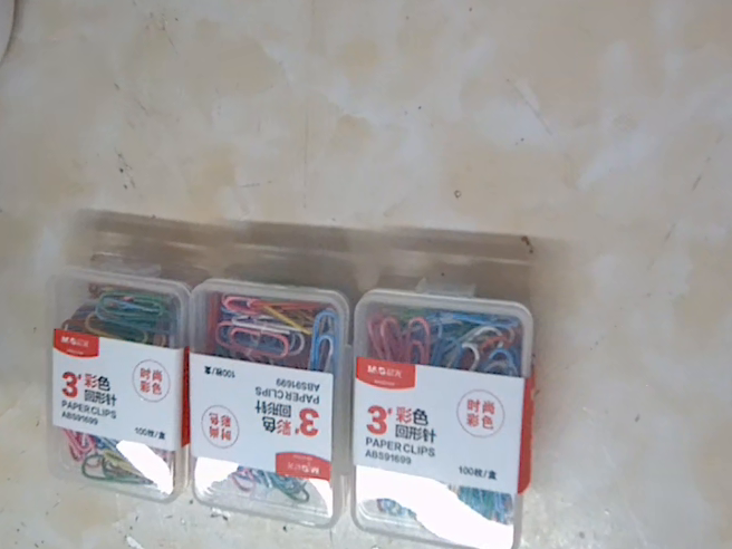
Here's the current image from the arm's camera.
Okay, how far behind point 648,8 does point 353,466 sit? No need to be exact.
4 cm
